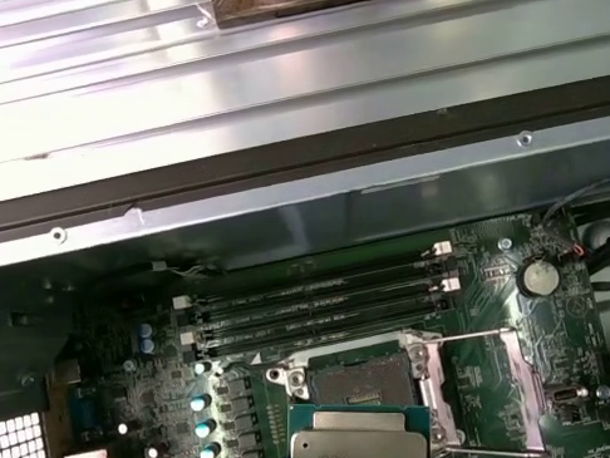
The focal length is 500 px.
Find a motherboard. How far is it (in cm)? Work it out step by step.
Position in the image: (466, 321)
Edge pixels: (105, 446), (609, 368)
Apparent size = sqrt((609 - 105)**2 + (446 - 368)**2) = 510 px
Real size ~ 28.1 cm
Distance = focal length * real size / apparent size = 500 * 28.1 / 510 = 27.5 cm
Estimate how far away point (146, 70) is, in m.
0.33
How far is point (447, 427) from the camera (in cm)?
27.0
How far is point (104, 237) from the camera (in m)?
0.14
